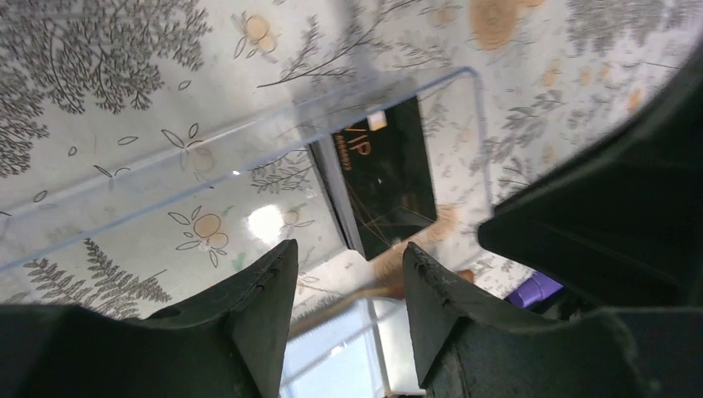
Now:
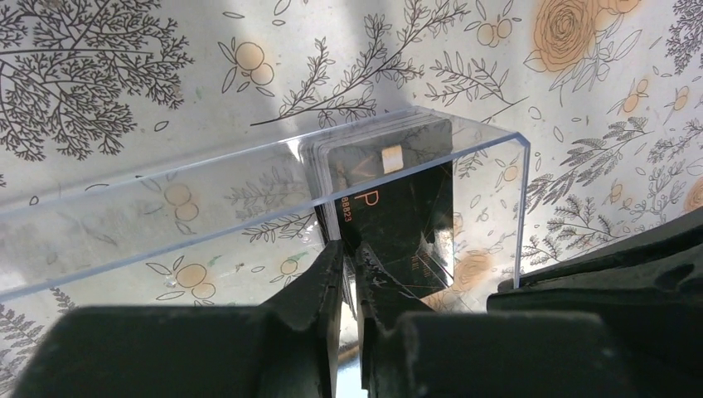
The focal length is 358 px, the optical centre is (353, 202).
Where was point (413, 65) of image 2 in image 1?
[383, 41]
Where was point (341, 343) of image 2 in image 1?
[338, 294]
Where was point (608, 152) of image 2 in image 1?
[537, 119]
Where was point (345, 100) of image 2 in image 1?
[332, 68]
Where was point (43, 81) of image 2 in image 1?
[88, 43]
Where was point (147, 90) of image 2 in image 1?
[174, 54]
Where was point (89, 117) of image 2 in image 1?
[124, 75]
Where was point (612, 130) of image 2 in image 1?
[538, 100]
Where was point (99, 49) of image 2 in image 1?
[136, 17]
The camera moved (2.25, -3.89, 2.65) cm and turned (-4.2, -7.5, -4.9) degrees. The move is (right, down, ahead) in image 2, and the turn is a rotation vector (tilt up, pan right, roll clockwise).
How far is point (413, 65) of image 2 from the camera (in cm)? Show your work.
In image 1: (383, 41)
Lens distortion: small
Corrected for the turn = (383, 41) rotated by (4.2, 7.5, 4.9) degrees = (449, 10)
Disparity in y = 10 - 65 = -55 px
Pixels from centre = 10 - 202 = -192 px
Depth = (focal length × move down - pixels from centre × move ahead) / disparity = (358 × (-3.89) - (-192) × 2.65) / (-55) = (-1392.62 - (-508.8)) / (-55) = -883.82 / (-55) = 16.1 cm
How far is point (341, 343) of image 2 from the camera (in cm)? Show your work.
In image 1: (338, 294)
Lens distortion: small
Corrected for the turn = (338, 294) rotated by (4.2, 7.5, 4.9) degrees = (378, 267)
Disparity in y = 267 - 343 = -76 px
Pixels from centre = 267 - 202 = 65 px
Depth = (focal length × move down - pixels from centre × move ahead) / disparity = (358 × (-3.89) - 65 × 2.65) / (-76) = (-1392.62 - 172.25) / (-76) = -1564.87 / (-76) = 20.6 cm
